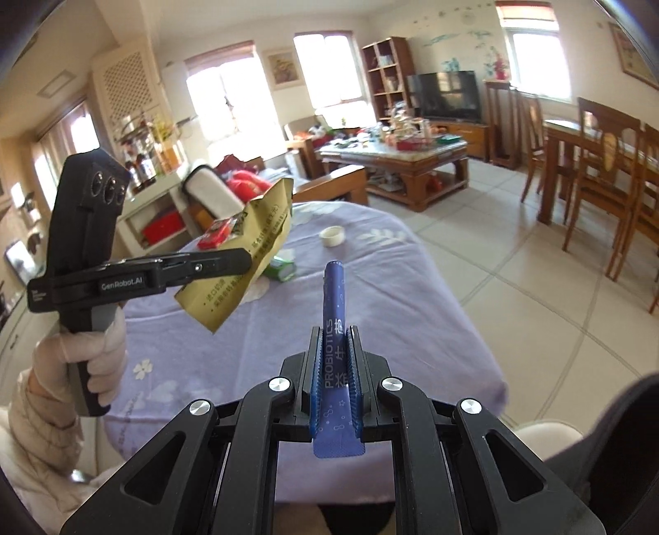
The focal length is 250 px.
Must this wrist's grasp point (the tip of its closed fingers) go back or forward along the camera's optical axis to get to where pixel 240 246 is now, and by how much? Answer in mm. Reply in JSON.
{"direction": "forward", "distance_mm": 57}

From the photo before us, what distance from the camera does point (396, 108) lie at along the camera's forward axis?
3341 millimetres

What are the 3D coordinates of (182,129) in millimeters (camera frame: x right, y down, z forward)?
(-1898, -1900, 2481)

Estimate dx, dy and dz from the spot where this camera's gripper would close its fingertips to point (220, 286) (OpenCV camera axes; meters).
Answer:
(-0.082, -0.029, 0.048)

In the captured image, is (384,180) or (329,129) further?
(329,129)

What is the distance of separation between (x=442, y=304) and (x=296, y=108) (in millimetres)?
3820

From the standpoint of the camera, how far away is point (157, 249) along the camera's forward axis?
1145mm

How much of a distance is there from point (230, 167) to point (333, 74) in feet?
8.001

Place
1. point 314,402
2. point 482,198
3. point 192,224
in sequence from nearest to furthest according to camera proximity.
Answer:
point 314,402
point 192,224
point 482,198

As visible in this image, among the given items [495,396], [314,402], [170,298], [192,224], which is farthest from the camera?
[192,224]

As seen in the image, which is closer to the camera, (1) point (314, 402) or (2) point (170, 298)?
(1) point (314, 402)

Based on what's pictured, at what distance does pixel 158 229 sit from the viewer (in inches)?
42.26

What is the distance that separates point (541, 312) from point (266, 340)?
123.5cm

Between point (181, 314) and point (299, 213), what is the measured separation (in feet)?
0.969

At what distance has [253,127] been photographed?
117.55 inches

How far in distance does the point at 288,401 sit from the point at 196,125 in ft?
11.904

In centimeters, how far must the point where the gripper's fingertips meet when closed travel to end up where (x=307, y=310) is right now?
16.0

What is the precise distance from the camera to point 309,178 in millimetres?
2977

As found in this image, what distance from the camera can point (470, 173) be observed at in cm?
226.3

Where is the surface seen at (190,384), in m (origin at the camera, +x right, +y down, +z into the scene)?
(-0.153, 0.119, 0.231)

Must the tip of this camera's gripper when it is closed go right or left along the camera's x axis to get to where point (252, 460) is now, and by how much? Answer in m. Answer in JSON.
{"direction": "left", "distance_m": 0.020}

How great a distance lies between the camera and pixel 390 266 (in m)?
0.302

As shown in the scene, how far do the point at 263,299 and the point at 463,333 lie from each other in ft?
0.791

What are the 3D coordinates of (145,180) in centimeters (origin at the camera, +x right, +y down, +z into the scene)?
(-90.8, -47.5, 95.0)

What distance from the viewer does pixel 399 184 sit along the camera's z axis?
200.9 centimetres

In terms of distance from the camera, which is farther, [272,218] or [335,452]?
[272,218]

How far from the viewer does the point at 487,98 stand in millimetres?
1959
